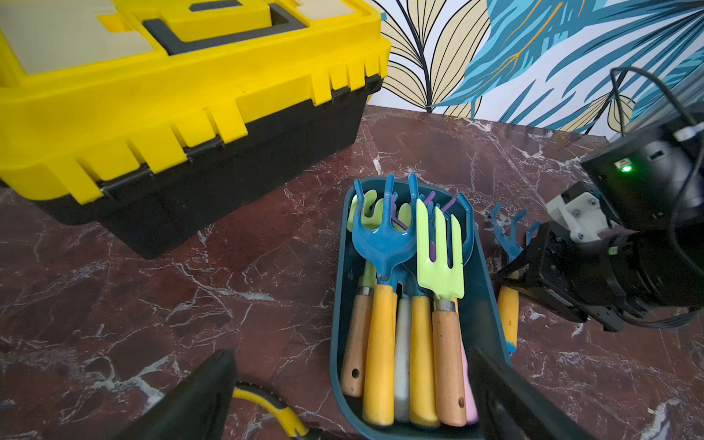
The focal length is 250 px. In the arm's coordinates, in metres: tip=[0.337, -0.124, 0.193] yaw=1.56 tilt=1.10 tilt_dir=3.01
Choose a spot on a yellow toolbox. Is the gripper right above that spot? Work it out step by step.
Yellow toolbox: pixel (191, 95)
Going straight down, the gripper lands at: (308, 388)
Gap right in the picture ~ -0.118 m
Gap up in the picture ~ 0.162 m
Picture right, in the arm's axes = (cos(yaw), sin(yaw)) = (cos(1.56), sin(1.56)) = (0.011, 1.000)
Picture up, in the arm's axes = (-sin(yaw), cos(yaw)) = (-1.000, 0.011)
Move = gap right * picture right + gap up * picture up = -0.118 * (0.011, 1.000) + 0.162 * (-1.000, 0.011) = (-0.163, -0.116) m
Target = tip + move = (0.337, -0.124) + (-0.163, -0.116) = (0.174, -0.240) m
Length of the move = sqrt((-0.163)**2 + (-0.116)**2) = 0.200 m
Lined up (within 0.02 m)? 0.200 >= 0.02, so no
